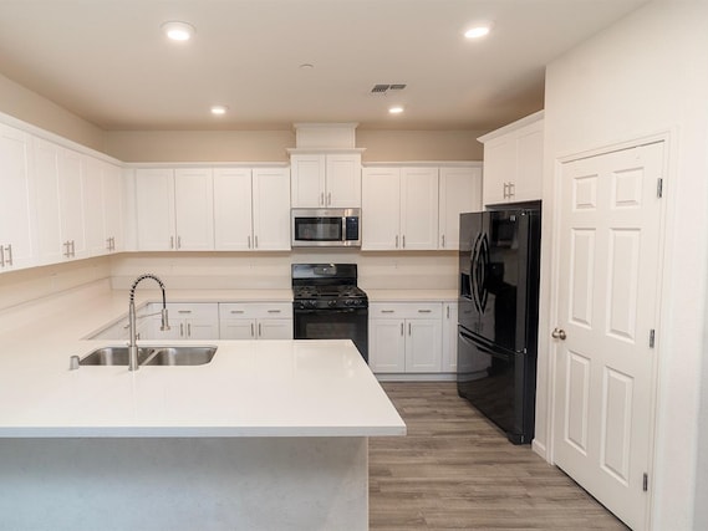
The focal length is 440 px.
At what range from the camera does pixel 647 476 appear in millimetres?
2196

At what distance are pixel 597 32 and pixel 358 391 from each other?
2356 mm

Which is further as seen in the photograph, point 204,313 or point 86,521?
point 204,313

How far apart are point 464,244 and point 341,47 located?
196cm

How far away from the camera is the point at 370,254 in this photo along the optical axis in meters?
5.00

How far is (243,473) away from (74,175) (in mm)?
2696

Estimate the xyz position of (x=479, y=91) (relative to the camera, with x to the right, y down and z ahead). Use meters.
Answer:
(0.99, -1.38, 3.51)

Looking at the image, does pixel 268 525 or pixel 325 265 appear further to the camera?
pixel 325 265

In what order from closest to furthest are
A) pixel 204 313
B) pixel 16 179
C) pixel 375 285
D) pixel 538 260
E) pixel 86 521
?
pixel 86 521 < pixel 16 179 < pixel 538 260 < pixel 204 313 < pixel 375 285

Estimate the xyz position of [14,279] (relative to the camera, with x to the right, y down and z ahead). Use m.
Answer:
(-2.45, 0.10, 3.08)

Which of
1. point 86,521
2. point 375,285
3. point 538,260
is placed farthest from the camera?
point 375,285

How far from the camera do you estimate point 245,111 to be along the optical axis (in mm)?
3968

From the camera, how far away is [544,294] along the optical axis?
297cm

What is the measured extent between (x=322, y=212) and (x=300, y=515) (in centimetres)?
309

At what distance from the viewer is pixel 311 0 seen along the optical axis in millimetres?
2085

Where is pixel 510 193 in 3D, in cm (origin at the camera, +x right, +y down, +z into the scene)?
(123, -57, 351)

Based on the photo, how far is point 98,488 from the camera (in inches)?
71.2

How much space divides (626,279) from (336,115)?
285cm

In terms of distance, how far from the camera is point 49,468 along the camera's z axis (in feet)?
5.87

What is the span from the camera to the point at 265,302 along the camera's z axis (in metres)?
4.27

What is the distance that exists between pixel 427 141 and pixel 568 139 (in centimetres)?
233

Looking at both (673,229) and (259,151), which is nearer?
(673,229)

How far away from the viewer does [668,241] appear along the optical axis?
2.05 meters
